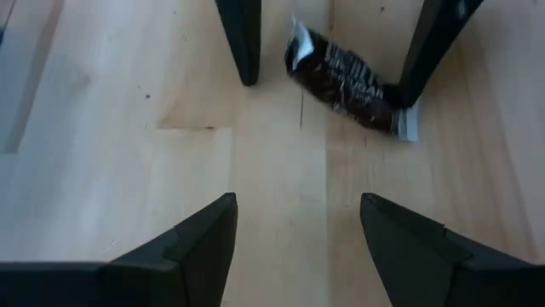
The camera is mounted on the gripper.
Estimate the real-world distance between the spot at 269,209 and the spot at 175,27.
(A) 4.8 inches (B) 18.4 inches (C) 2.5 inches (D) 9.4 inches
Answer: (A) 4.8 inches
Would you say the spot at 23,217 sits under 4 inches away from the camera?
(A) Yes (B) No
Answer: (B) No
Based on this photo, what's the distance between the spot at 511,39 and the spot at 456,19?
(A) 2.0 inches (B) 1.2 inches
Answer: (A) 2.0 inches
